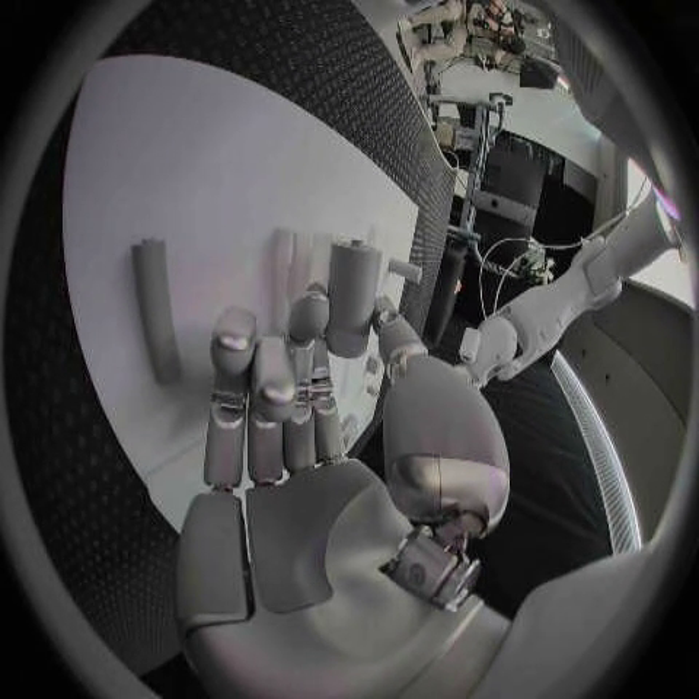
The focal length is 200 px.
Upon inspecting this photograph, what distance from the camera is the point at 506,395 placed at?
1.475m

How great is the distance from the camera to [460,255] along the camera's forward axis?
1085 mm

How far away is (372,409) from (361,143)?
1.244 ft

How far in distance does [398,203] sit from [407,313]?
226mm

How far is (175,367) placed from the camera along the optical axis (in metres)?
0.080

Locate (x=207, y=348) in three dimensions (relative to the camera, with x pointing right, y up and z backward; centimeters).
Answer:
(-7.6, 0.0, -9.4)

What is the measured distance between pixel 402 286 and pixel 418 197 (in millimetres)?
128

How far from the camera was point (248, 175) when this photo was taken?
3.11 inches

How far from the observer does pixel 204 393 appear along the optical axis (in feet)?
0.323

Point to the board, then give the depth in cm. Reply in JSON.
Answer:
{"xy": [203, 162], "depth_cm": 5.9}

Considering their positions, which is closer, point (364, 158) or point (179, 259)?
point (179, 259)

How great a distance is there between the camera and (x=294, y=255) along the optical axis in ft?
0.405

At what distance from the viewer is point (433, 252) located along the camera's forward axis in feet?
1.519

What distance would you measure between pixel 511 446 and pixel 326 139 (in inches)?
65.05

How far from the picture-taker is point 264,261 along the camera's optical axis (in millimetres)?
107

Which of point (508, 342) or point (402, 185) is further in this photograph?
point (508, 342)

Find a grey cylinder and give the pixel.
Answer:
(350, 296)

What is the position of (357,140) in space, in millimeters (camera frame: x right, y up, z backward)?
(12, 145, -134)

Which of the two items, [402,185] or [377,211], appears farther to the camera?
[402,185]
